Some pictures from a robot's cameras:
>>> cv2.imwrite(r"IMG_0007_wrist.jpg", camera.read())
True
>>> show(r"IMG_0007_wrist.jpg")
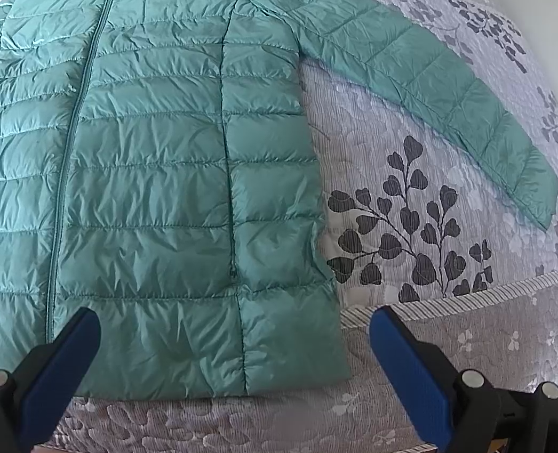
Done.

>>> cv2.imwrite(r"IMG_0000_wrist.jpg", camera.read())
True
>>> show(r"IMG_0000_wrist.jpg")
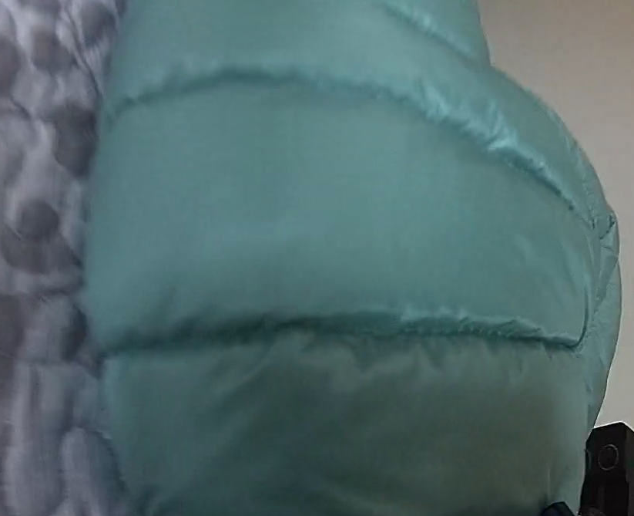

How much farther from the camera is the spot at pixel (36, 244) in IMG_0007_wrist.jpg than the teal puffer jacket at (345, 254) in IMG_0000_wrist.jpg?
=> 5.8 in
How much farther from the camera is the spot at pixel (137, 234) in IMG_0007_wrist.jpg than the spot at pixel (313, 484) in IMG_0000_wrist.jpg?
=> 6.7 in
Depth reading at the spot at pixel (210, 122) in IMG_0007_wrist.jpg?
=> Around 10.9 in
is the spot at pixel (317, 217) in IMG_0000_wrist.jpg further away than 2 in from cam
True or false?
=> True
